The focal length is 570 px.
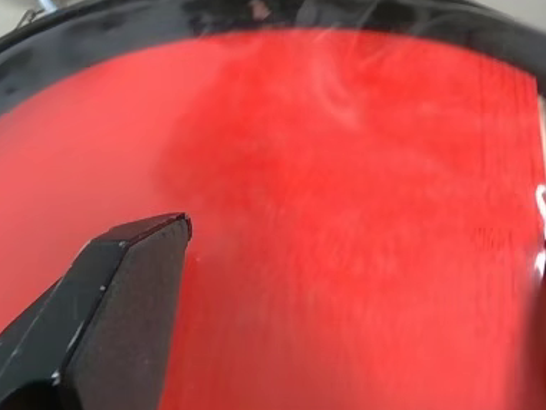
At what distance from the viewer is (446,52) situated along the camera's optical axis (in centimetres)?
12.9

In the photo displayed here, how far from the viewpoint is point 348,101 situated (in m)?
0.13

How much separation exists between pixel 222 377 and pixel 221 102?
0.213ft

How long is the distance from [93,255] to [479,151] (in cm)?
7.7

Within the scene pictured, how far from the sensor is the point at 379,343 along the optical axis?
0.10 m

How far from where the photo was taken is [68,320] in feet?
0.22

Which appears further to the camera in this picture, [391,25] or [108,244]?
[391,25]

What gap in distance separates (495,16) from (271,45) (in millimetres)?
55

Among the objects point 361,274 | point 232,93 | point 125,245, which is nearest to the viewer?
point 125,245

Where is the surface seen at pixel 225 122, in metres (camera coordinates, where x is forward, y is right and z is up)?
(0.131, -0.011, 0.019)

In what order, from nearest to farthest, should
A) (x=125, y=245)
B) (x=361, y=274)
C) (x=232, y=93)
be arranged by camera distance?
(x=125, y=245), (x=361, y=274), (x=232, y=93)

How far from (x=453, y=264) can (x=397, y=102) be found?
0.136 feet

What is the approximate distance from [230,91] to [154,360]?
2.81 inches

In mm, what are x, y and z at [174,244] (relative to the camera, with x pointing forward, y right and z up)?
(102, -17, -7)

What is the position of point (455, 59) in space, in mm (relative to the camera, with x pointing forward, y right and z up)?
(128, 42, 34)

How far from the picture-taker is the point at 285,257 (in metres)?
0.11

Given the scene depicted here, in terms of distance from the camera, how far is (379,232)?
109 millimetres

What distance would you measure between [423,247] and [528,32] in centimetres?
5.9

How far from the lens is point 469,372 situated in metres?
0.09

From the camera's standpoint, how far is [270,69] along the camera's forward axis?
138mm

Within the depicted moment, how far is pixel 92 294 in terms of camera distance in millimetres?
71

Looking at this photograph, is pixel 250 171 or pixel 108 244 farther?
pixel 250 171

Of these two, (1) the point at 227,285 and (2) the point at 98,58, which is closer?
(1) the point at 227,285
